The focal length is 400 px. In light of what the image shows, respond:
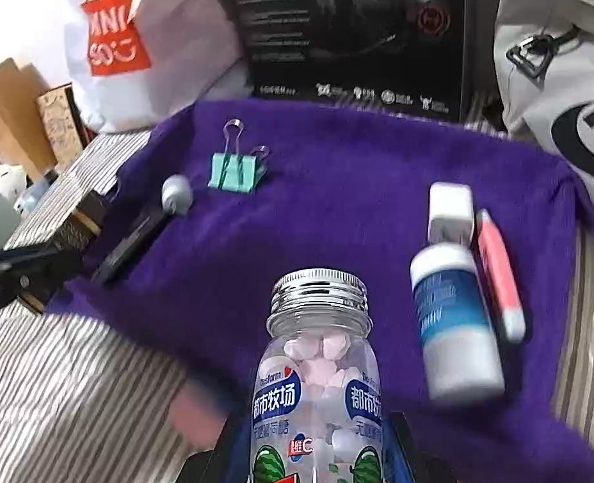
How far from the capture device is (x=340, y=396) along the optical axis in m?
0.096

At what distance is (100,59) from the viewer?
333 mm

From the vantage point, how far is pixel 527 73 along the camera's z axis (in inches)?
9.05

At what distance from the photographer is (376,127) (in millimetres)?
284

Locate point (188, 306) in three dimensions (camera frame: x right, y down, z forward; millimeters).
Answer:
(-69, 39, 241)

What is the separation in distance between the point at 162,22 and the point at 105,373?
0.971 feet

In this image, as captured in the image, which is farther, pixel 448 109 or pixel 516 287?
pixel 448 109

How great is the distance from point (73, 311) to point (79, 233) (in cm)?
9.6

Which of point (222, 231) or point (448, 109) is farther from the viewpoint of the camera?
point (448, 109)

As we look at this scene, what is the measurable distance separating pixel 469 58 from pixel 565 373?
24.5cm

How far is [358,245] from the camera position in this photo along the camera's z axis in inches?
9.60

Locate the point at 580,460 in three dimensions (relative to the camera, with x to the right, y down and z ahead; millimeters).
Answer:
(122, 86, 115)

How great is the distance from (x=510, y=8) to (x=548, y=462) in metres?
0.290

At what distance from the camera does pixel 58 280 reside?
0.190 m

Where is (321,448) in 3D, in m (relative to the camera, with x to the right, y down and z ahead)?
(0.006, 0.050, 0.087)

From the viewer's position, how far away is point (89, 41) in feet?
1.084

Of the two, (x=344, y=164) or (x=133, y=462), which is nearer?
(x=133, y=462)

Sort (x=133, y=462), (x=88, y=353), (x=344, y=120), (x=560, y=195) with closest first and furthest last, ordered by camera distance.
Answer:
(x=133, y=462), (x=560, y=195), (x=88, y=353), (x=344, y=120)

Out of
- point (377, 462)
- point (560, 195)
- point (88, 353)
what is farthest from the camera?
point (88, 353)

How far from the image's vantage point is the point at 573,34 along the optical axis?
0.195 metres

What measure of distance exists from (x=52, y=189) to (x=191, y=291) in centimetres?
30.1

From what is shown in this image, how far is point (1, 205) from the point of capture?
0.600m

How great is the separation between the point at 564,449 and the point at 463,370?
5.7 cm
